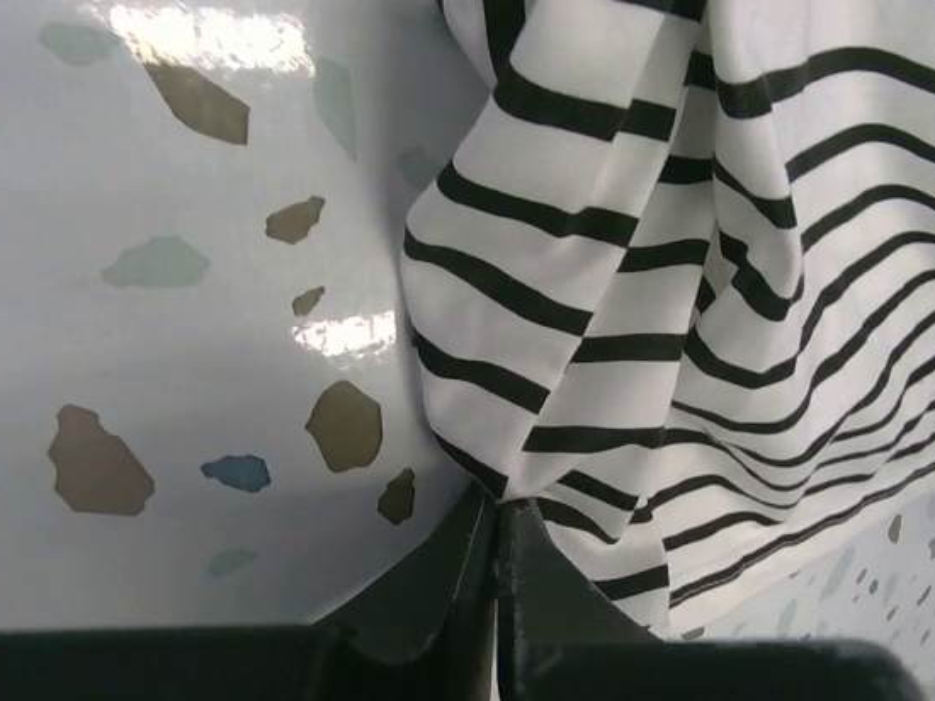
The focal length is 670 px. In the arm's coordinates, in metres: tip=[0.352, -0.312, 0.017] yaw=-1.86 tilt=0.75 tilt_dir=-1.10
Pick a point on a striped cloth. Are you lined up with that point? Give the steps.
Striped cloth: at (735, 269)
Spot straight below the gripper: (488, 487)
Offset right in the image: about 0.057 m
Offset up in the image: about 0.047 m
Image right, in the arm's axes = (cos(yaw), sin(yaw)) = (cos(-1.86), sin(-1.86)) = (-0.285, -0.958)
Image up, in the arm's axes = (-sin(yaw), cos(yaw)) = (0.958, -0.285)
Move = offset right * image right + offset up * image up = 0.057 * (-0.285, -0.958) + 0.047 * (0.958, -0.285) = (0.029, -0.068) m
New position = tip + move = (0.352, -0.312) + (0.029, -0.068) = (0.381, -0.380) m
Length of the move = sqrt(0.029^2 + (-0.068)^2) = 0.074 m
Lined up (within 0.02 m)? 0.074 >= 0.02, so no
